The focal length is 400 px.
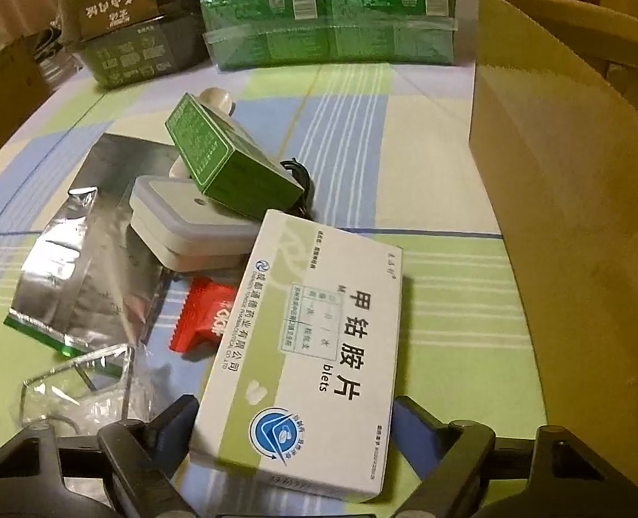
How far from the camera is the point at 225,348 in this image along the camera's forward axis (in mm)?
137

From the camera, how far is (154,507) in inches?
2.16

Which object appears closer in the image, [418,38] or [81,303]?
[81,303]

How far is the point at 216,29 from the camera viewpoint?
38.5 centimetres

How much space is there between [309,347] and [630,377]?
0.11 metres

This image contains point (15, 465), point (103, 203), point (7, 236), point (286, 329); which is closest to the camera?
point (15, 465)

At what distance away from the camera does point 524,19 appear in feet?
0.48

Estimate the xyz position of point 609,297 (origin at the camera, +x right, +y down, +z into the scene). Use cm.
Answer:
(9.6, 0.9, 11.0)

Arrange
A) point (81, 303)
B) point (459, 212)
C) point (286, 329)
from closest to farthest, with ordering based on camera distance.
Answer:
1. point (286, 329)
2. point (81, 303)
3. point (459, 212)

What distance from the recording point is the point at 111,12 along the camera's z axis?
36.7 centimetres

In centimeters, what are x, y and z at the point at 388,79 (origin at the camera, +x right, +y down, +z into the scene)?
(6.9, -17.8, 37.4)

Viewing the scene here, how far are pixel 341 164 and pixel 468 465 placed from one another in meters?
0.24

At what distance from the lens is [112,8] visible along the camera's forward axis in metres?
0.36

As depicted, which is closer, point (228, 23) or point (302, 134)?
point (302, 134)

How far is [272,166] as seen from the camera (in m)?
0.23

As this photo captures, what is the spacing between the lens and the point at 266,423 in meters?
0.12

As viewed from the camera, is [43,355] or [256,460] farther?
[43,355]

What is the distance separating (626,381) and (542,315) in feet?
0.25

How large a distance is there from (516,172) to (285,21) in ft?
0.98

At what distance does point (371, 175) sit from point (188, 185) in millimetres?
123

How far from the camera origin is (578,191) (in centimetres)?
12.9

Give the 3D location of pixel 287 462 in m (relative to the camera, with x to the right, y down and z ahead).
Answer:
(-0.010, 0.064, 0.118)

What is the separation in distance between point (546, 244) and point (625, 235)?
0.07 meters
